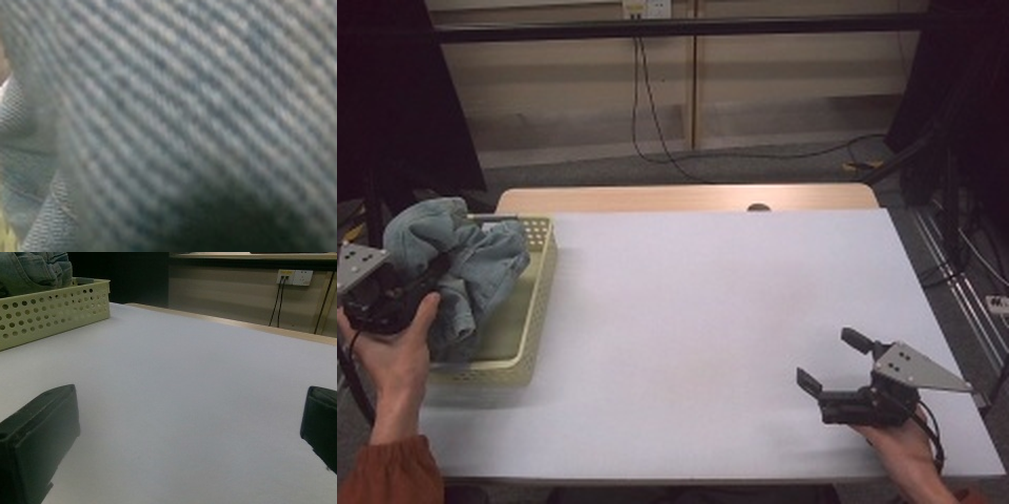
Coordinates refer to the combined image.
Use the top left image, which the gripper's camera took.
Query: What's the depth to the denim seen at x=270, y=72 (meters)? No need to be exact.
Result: Around 0.05 m
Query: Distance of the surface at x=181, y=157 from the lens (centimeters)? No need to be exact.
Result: Around 5 cm
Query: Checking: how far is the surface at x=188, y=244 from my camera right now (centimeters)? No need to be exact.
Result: Around 6 cm
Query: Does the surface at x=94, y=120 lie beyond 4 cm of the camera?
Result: Yes
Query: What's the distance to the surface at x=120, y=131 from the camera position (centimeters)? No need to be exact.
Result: Around 6 cm
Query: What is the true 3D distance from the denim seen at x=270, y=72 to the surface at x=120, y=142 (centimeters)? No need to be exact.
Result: Around 2 cm
